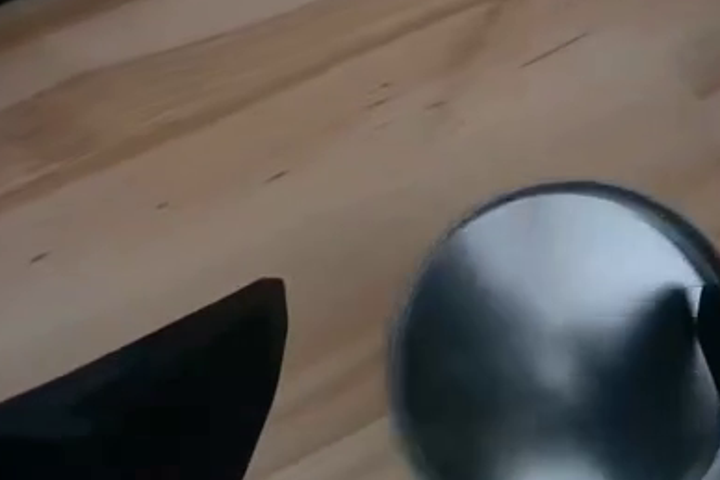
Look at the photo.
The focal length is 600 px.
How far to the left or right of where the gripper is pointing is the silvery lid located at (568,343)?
Right by 11 mm
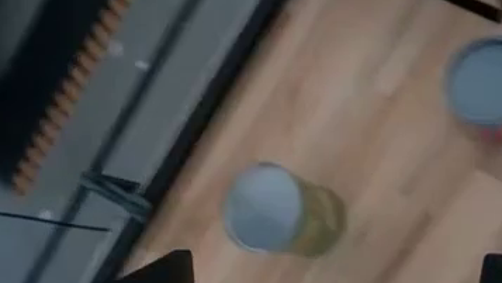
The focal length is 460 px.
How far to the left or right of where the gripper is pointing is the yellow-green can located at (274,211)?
Left by 34 mm
